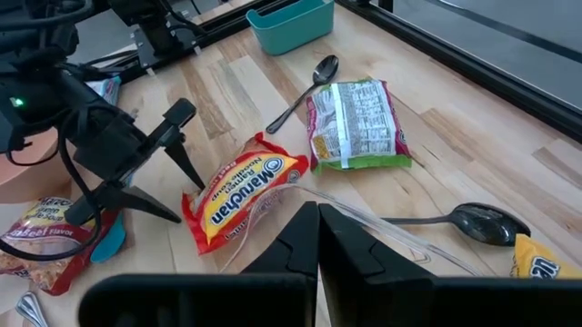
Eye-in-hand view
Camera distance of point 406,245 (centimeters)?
28.7 centimeters

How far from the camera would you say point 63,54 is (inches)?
10.9 inches

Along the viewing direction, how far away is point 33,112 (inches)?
9.9 inches

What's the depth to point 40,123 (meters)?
0.259 meters

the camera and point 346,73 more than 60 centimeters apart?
No

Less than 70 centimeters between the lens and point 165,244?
Yes

